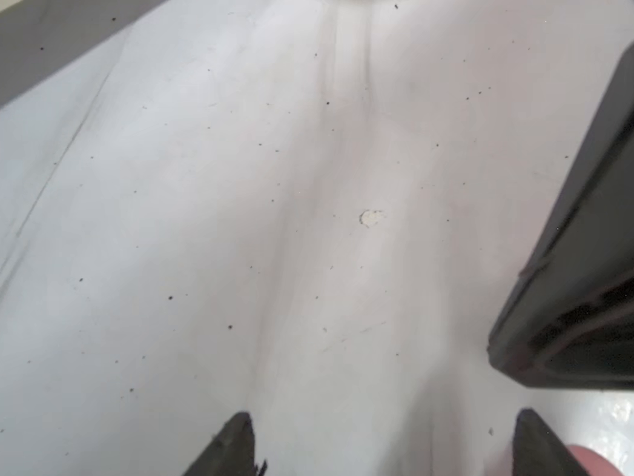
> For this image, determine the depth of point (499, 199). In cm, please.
Close to 15.9 cm.
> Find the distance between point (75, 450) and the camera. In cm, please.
About 13.7 cm.
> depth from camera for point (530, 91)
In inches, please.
The camera is 7.3 in from point (530, 91).
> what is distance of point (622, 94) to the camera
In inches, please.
That's 2.5 in.
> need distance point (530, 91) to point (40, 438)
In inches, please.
8.9 in
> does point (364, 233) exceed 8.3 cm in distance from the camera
Yes.
